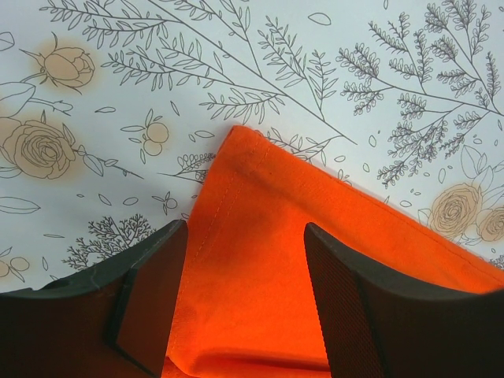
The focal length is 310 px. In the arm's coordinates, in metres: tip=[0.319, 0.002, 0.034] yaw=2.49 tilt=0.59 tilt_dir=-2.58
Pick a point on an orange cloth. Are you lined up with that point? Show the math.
Orange cloth: at (246, 322)
Where the gripper would land: (235, 214)
Error right in the picture: about 0.008 m
Error up in the picture: about -0.076 m
Picture right, in the arm's axes = (cos(yaw), sin(yaw)) = (cos(2.49), sin(2.49)) = (-0.795, 0.606)
Picture up, in the arm's axes = (-sin(yaw), cos(yaw)) = (-0.606, -0.795)
Move = error right * picture right + error up * picture up = 0.008 * (-0.795, 0.606) + (-0.076) * (-0.606, -0.795) = (0.040, 0.065) m
Goal = tip + move = (0.319, 0.002) + (0.040, 0.065) = (0.359, 0.067) m
Length of the move = sqrt(0.040^2 + 0.065^2) = 0.076 m
Lined up (within 0.02 m)? 0.076 >= 0.02, so no
